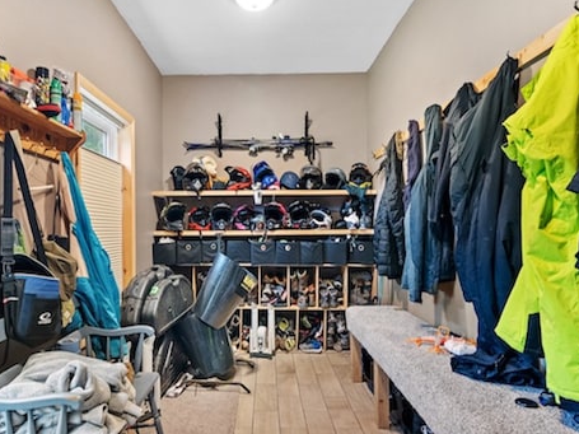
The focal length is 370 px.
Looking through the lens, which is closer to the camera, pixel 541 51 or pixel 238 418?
pixel 541 51

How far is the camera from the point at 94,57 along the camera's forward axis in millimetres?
2469

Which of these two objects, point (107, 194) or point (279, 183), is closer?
point (107, 194)

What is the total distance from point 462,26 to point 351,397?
2.58 m

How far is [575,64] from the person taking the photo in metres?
1.30

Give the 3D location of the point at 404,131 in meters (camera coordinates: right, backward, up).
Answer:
(0.92, -3.16, 0.69)

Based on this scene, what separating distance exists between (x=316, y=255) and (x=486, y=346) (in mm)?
2136

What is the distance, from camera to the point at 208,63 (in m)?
3.88

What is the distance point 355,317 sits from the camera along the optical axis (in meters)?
2.89

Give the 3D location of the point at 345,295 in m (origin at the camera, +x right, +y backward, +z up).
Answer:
(0.55, -3.84, -0.82)

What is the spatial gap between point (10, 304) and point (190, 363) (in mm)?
1861

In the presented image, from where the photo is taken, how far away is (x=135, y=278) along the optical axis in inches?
102

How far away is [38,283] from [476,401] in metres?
1.71

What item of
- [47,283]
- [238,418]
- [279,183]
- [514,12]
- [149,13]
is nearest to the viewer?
[47,283]

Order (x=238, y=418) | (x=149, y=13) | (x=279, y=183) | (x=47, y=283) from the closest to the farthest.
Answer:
(x=47, y=283) < (x=238, y=418) < (x=149, y=13) < (x=279, y=183)

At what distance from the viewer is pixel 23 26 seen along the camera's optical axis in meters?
1.70

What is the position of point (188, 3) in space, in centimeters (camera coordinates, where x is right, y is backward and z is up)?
(-78, -281, 164)

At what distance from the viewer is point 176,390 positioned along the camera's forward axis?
2.73 meters

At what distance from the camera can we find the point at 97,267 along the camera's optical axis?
6.46 feet

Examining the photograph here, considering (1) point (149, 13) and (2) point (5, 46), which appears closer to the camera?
(2) point (5, 46)

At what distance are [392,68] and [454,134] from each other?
1861 millimetres

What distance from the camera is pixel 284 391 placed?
2872 mm

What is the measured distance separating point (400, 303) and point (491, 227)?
1.97 meters
